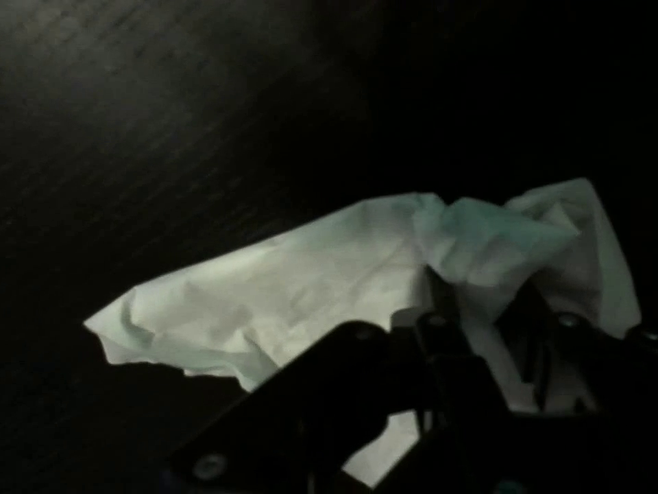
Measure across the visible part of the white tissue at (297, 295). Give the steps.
Real size ~ 17.2 cm
Edges: (86, 325), (620, 250)
Size in the image = sqrt((620 - 86)**2 + (325 - 250)**2) = 539 px
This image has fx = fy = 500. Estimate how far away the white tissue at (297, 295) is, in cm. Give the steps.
Distance from the camera = focal length * real size / size in the image = 500 * 17.2 / 539 = 16.0 cm
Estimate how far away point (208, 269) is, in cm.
15.9
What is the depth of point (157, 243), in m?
0.162
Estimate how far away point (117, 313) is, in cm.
16.2
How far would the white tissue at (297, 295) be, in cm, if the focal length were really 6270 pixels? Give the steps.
Distance from the camera = focal length * real size / size in the image = 6270 * 17.2 / 539 = 200.1 cm
